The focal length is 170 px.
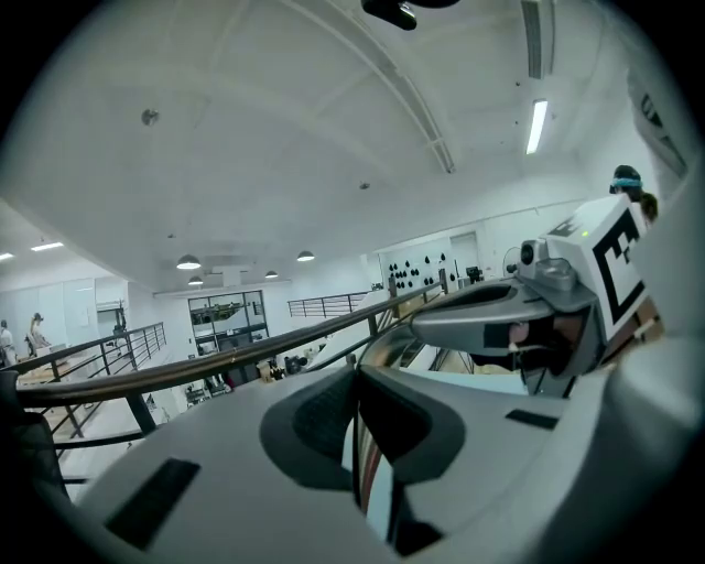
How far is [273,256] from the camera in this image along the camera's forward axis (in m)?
6.430

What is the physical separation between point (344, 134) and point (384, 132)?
0.669 m

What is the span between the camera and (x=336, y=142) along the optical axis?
89.34 inches

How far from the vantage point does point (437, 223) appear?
3431 millimetres

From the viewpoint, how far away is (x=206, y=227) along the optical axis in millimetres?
3605

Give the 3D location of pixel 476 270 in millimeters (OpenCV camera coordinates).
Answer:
(3982, -417, 4587)

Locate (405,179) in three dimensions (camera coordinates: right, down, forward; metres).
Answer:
(1.305, -2.530, 3.528)

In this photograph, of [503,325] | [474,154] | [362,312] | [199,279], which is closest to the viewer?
[503,325]

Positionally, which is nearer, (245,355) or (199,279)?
(245,355)

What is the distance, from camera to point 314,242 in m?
6.193

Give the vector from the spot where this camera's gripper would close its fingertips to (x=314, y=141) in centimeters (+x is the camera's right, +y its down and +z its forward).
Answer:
(-61.3, -235.6, 206.5)

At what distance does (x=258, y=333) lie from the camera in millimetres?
6383

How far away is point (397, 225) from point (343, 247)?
1978 mm

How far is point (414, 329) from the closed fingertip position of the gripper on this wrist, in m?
0.073

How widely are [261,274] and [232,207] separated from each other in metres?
3.434

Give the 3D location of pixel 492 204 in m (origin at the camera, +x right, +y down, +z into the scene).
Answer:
(2.845, -1.600, 2.569)

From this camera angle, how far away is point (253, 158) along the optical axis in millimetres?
2182

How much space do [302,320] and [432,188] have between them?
6282 millimetres

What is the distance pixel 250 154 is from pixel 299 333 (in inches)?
120.28

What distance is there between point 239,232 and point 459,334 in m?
5.875

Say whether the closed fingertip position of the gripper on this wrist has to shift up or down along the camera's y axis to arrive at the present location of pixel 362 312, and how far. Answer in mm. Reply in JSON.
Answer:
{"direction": "down", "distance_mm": 156}

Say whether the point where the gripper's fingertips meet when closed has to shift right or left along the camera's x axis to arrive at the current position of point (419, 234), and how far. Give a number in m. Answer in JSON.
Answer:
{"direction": "right", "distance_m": 1.621}

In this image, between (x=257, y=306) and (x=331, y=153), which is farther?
(x=257, y=306)

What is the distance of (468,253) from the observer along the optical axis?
15.350 feet

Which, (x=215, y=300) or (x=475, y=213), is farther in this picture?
(x=215, y=300)

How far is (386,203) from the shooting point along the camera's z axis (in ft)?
13.708

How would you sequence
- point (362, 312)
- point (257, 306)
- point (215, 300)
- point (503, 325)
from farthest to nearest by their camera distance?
point (257, 306)
point (215, 300)
point (362, 312)
point (503, 325)
